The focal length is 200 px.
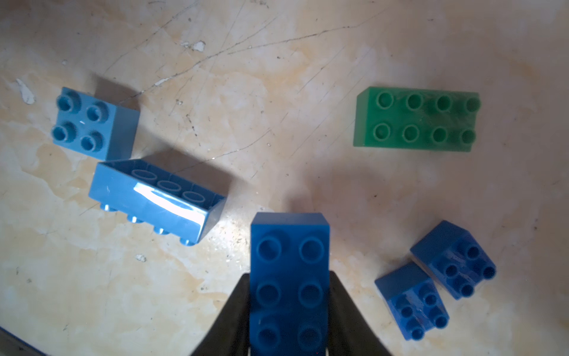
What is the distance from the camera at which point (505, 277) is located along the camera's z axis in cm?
14.7

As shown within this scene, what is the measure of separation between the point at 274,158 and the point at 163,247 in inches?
3.92

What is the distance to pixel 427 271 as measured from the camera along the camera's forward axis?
14.5 cm

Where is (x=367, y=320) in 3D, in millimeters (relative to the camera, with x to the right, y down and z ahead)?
(62, 102, 150)

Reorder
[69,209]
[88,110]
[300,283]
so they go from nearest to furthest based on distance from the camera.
1. [300,283]
2. [88,110]
3. [69,209]

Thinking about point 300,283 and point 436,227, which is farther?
point 436,227

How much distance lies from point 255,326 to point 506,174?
18.5 cm

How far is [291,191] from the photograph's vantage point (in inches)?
5.47

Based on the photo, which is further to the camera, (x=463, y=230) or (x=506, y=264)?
(x=506, y=264)

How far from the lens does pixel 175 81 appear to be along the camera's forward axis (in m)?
0.130

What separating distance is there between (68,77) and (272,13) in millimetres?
139

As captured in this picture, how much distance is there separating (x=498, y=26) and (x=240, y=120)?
6.97 inches

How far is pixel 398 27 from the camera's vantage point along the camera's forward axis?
12.8 centimetres

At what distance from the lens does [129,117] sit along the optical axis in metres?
0.125

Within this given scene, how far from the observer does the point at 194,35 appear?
0.128 meters

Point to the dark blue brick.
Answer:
(289,277)

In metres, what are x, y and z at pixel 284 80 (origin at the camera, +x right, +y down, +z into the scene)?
(-0.001, -0.058, 0.131)

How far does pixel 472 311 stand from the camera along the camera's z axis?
149 mm
